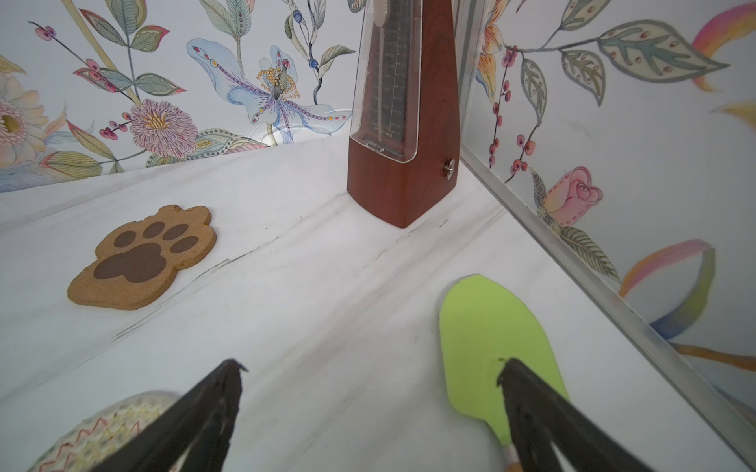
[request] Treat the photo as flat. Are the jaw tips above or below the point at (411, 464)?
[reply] above
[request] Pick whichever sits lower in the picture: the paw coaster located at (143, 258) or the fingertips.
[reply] the fingertips
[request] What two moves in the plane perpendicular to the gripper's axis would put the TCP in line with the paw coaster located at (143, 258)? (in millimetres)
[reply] left by 210 / down by 53
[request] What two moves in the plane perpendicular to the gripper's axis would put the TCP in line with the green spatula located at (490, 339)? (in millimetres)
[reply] right by 85 / down by 59
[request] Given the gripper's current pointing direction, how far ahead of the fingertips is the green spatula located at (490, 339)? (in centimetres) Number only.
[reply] 6.4
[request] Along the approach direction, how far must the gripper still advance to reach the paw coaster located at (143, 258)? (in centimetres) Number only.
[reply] 15.0
